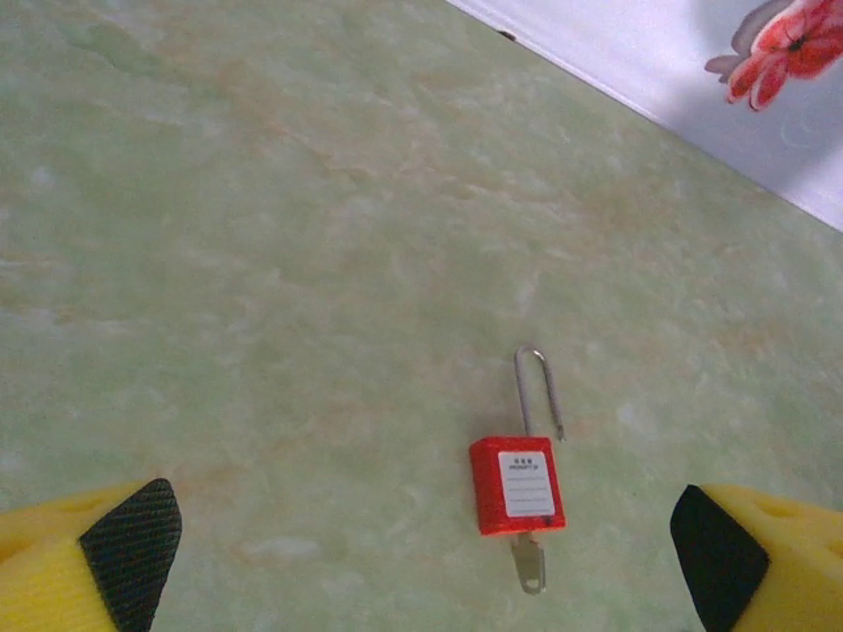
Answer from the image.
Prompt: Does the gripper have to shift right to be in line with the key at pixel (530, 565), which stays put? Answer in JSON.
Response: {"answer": true}

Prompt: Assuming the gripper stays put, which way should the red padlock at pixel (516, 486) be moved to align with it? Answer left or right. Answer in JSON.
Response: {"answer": "left"}

